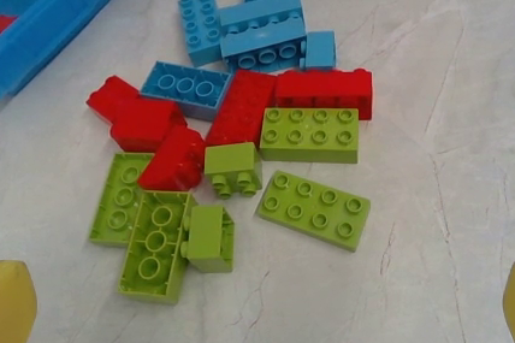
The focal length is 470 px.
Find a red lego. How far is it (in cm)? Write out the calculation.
Pixel: (238, 120)
Edges: (222, 103), (263, 118)
Apparent span = √((263 - 222)² + (118 - 103)²) = 44 px
Physical span ≈ 3.2 cm
Distance = focal length · physical span / apparent span = 470 · 3.2 / 44 = 34.2 cm
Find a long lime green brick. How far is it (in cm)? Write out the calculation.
Pixel: (332, 214)
Edges: (265, 190), (362, 226)
Apparent span = √((362 - 265)² + (226 - 190)²) = 103 px
Physical span ≈ 6.4 cm
Distance = focal length · physical span / apparent span = 470 · 6.4 / 103 = 29.2 cm
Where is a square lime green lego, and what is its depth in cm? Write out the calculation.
Pixel: (120, 196)
Edges: (106, 243), (135, 153)
Apparent span = √((135 - 106)² + (243 - 153)²) = 95 px
Physical span ≈ 6.4 cm
Distance = focal length · physical span / apparent span = 470 · 6.4 / 95 = 31.7 cm
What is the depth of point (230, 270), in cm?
28.5
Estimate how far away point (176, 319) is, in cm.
27.7
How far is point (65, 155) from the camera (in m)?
0.357
